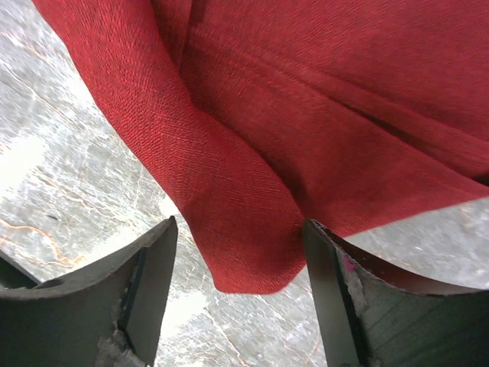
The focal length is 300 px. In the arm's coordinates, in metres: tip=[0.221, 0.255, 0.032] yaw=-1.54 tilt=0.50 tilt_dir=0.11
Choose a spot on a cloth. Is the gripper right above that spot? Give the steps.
Cloth: pixel (272, 114)
Going straight down, the gripper lands at: (239, 225)
Offset right in the image: about 0.016 m
Offset up in the image: about 0.053 m
Image right, in the arm's axes = (cos(yaw), sin(yaw)) = (cos(-1.54), sin(-1.54)) = (0.031, -1.000)
Image up, in the arm's axes = (-sin(yaw), cos(yaw)) = (1.000, 0.031)
Move = offset right * image right + offset up * image up = 0.016 * (0.031, -1.000) + 0.053 * (1.000, 0.031) = (0.053, -0.014) m
New position = tip + move = (0.221, 0.255) + (0.053, -0.014) = (0.274, 0.241) m
Length of the move = sqrt(0.053^2 + (-0.014)^2) = 0.055 m
Lined up (within 0.02 m)? 0.055 >= 0.02, so no
